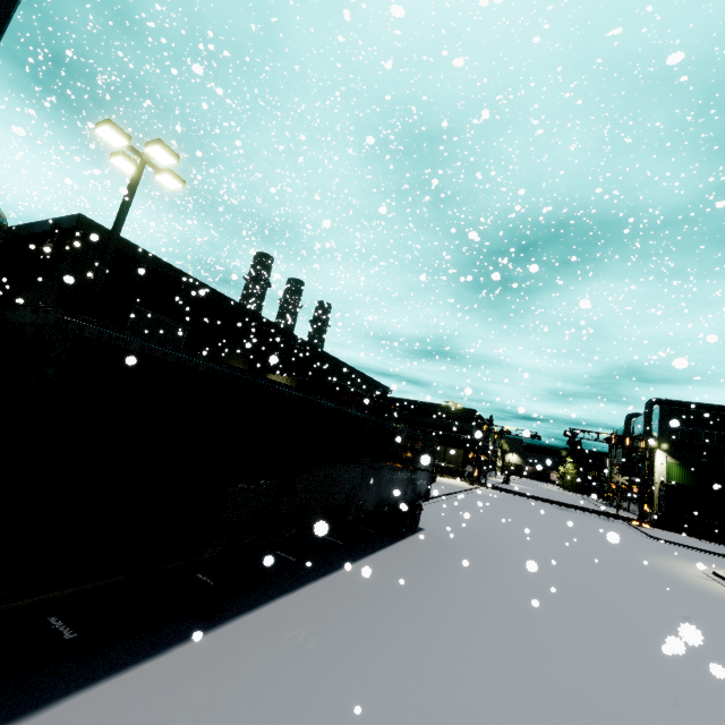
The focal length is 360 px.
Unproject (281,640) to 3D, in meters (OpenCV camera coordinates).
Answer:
(-1.29, 4.44, 5.78)

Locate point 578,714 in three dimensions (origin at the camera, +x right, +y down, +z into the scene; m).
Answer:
(3.29, 5.36, 5.53)

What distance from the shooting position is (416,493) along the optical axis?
14594 millimetres

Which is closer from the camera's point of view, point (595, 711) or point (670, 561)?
point (595, 711)

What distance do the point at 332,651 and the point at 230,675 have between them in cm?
167

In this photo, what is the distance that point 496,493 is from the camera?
145 feet

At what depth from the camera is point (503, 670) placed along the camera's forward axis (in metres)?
6.29

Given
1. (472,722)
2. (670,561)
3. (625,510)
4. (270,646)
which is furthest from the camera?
(625,510)

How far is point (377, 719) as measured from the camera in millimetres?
4570

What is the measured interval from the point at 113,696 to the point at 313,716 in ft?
7.54

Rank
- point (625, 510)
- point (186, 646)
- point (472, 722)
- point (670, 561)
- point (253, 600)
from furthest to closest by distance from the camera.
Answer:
point (625, 510) > point (670, 561) > point (253, 600) > point (186, 646) > point (472, 722)

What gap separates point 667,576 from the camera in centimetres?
1702

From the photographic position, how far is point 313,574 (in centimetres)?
861

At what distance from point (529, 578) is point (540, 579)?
0.48 m

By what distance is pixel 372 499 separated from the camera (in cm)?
1078

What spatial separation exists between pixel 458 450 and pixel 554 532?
30370mm

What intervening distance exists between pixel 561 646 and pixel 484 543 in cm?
846

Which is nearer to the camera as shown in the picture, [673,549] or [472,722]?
[472,722]

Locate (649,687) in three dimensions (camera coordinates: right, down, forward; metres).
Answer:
(5.35, 6.04, 6.75)

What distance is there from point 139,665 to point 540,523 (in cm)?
2710

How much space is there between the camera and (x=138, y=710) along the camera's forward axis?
3.97 metres

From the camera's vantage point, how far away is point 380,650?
607 cm

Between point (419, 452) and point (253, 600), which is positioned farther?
point (419, 452)
